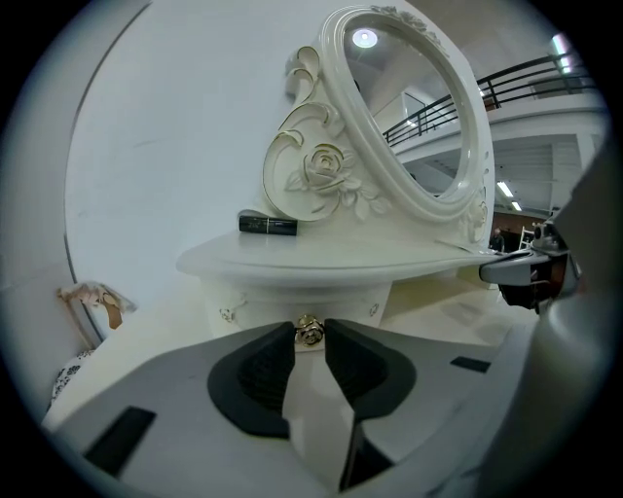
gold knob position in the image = (310, 333)
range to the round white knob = Round white knob not visible
